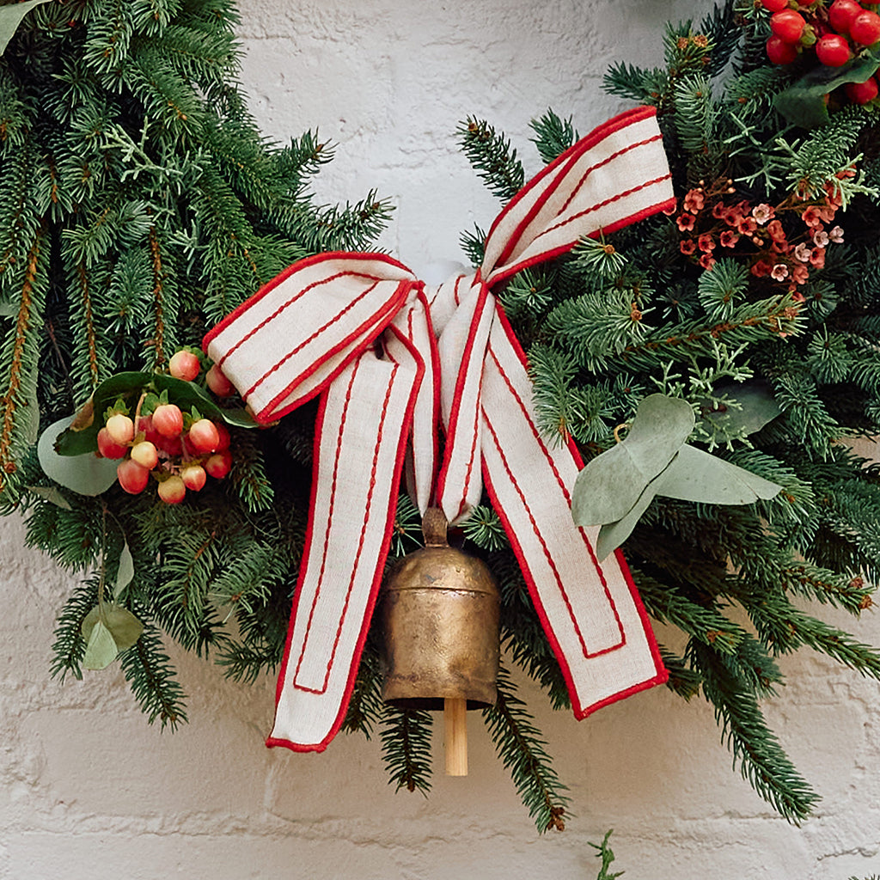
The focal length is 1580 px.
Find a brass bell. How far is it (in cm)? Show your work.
Position in the image: (441, 629)
Endpoints: (436, 508), (449, 772)
Size in pixels = sqrt((449 - 436)^2 + (772 - 508)^2) = 264 px
Physical size: about 11.5 cm
Distance = focal length * physical size / size in pixels = 1580 * 11.5 / 264 = 68.8 cm
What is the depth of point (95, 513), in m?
0.711
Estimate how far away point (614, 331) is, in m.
0.689
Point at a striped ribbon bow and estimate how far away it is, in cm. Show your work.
Position in the image: (482, 415)
Endpoints: (320, 749), (610, 120)
Size in pixels = sqrt((610 - 320)^2 + (749 - 120)^2) = 693 px
Physical size: about 30.7 cm
Distance = focal length * physical size / size in pixels = 1580 * 30.7 / 693 = 70.0 cm
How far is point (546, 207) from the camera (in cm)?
72.1
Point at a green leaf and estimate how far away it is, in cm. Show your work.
Position in the image: (133, 392)
Endpoints: (59, 437), (244, 409)
Size in pixels = sqrt((244 - 59)^2 + (437 - 409)^2) = 187 px
Physical size: about 7.9 cm
Distance = focal length * physical size / size in pixels = 1580 * 7.9 / 187 = 66.7 cm
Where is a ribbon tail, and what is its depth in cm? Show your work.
Position in the image: (344, 541)
Endpoints: (302, 748), (394, 347)
Size in pixels = sqrt((394 - 302)^2 + (748 - 347)^2) = 411 px
Physical size: about 18.1 cm
Distance = focal length * physical size / size in pixels = 1580 * 18.1 / 411 = 69.6 cm
